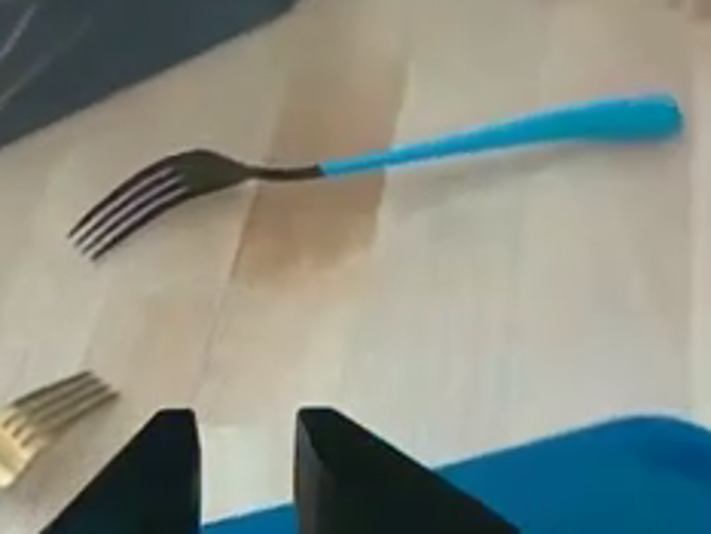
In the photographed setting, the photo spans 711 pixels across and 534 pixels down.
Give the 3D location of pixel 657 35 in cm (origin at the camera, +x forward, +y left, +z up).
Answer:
(35.2, -9.6, 7.6)

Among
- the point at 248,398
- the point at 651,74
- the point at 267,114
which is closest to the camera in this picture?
the point at 248,398

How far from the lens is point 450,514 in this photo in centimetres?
8.1

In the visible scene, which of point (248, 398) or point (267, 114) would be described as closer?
point (248, 398)

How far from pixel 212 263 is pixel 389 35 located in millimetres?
116

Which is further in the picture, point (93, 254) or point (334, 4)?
point (334, 4)

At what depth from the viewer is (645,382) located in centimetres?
28.2

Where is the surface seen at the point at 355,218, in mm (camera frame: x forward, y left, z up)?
(340, 2, 16)

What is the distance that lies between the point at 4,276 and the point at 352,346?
14.8cm

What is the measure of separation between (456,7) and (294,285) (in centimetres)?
13.1

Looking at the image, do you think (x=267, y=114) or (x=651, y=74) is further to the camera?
(x=267, y=114)

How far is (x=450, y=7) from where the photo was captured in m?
0.389

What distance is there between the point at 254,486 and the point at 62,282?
0.397ft

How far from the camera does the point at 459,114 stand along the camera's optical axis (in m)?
0.355

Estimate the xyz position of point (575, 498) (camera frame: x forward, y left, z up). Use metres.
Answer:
(0.224, -0.045, -0.050)

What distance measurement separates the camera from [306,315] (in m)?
0.322

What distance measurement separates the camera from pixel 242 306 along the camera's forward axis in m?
0.331

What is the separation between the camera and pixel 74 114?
0.415 metres

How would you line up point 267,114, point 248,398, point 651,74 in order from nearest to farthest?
1. point 248,398
2. point 651,74
3. point 267,114

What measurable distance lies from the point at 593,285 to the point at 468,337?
0.038 metres

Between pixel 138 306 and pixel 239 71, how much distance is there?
0.114m

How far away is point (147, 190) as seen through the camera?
358 mm

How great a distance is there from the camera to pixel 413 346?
306mm
